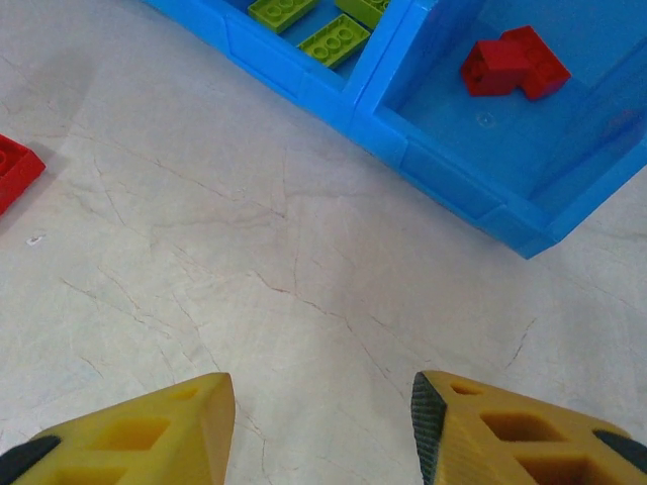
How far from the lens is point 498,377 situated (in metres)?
0.259

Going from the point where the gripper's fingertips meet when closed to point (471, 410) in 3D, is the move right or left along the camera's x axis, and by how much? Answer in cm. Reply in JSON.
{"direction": "right", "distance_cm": 2.6}

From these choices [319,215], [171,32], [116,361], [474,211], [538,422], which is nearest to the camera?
[538,422]

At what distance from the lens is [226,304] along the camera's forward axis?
25.3cm

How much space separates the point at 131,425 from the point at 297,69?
248 mm

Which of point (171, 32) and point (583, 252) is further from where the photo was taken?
point (171, 32)

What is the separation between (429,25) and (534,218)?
0.439 feet

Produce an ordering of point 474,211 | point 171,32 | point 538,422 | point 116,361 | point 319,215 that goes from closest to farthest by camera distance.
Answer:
point 538,422 < point 116,361 < point 474,211 < point 319,215 < point 171,32

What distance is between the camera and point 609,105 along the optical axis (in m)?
0.285

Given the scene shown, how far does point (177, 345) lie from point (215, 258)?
60mm

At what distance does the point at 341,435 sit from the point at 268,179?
178 mm

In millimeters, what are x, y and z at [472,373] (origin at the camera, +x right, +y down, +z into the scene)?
(100, 85, 258)

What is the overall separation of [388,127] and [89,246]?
0.208 meters

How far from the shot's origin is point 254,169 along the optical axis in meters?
0.293

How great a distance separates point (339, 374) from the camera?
0.808 feet

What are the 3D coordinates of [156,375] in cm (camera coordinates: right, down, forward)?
(-9.5, 7.7, 23.2)

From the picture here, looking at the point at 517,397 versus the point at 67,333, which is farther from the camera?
the point at 67,333

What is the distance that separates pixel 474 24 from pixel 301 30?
17.1cm

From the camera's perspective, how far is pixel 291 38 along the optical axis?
1.118 feet

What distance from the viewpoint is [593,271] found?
30.0 cm

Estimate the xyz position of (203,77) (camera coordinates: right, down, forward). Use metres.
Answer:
(-0.093, -0.134, 0.319)

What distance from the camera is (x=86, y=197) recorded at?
267 millimetres

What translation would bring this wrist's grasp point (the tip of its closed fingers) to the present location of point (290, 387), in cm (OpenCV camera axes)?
(-1.8, 5.2, 14.7)

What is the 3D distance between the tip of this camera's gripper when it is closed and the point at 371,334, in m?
0.171

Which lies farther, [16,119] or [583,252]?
[583,252]

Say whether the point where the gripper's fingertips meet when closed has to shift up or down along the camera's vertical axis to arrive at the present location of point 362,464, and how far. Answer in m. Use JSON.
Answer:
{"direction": "down", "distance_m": 0.093}

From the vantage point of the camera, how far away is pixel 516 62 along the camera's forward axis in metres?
0.326
